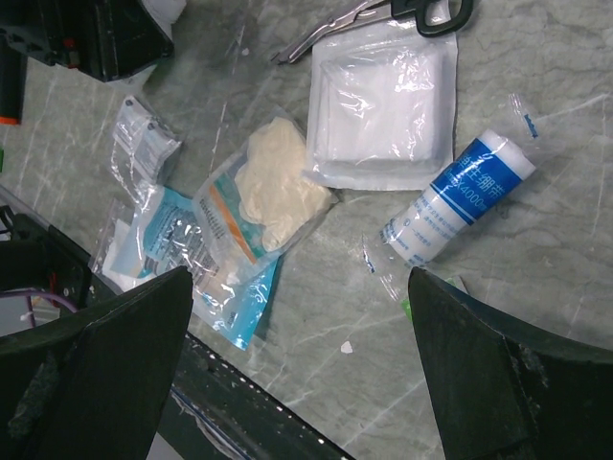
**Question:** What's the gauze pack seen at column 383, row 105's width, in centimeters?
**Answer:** 9.7 cm.

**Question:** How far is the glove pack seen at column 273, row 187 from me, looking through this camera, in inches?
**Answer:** 11.1 in.

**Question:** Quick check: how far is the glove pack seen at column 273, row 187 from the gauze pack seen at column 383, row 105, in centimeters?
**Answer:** 10.3 cm.

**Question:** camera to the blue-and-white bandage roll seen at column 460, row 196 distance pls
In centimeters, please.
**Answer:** 19.2 cm.

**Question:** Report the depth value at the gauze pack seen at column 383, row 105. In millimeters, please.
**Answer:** 222 mm.

